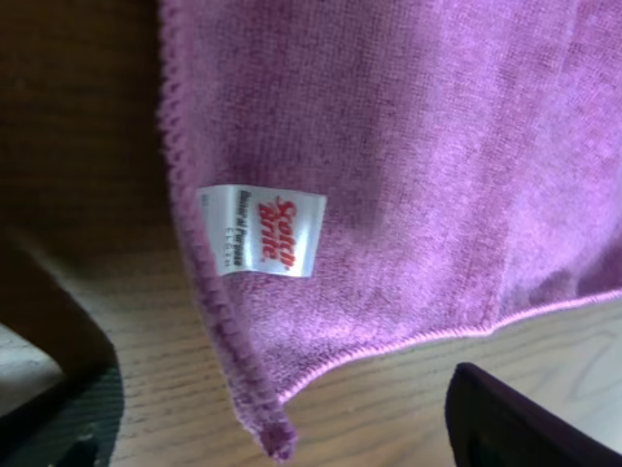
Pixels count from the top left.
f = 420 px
Question: Which side should I shove the cloth located at <480, 121> from, left or right, so it slides out of the frame across the closer side edge?
Answer: Left.

Question: To slide the cloth located at <480, 121> away from the centre of the photo, which side of it should I push, right or left?
Answer: Left.

